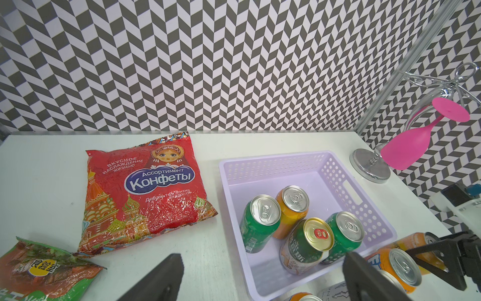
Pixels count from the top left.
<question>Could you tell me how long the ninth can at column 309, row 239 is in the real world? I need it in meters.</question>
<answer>Probably 0.118 m.</answer>
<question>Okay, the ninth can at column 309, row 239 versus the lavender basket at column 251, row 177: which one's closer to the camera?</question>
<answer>It's the ninth can.</answer>
